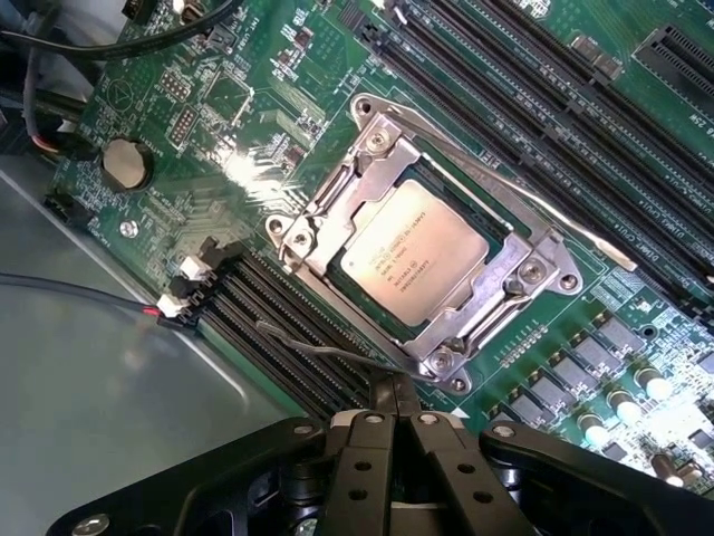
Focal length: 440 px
<question>If the image were flipped so that up becomes down, which side of the cpu @ (414, 265) would the socket @ (533, 275) be on, left or right?</question>
<answer>Right.</answer>
<question>Would nudging the camera leftward bring the socket @ (533, 275) closer to the middle of the view?</question>
<answer>No.</answer>
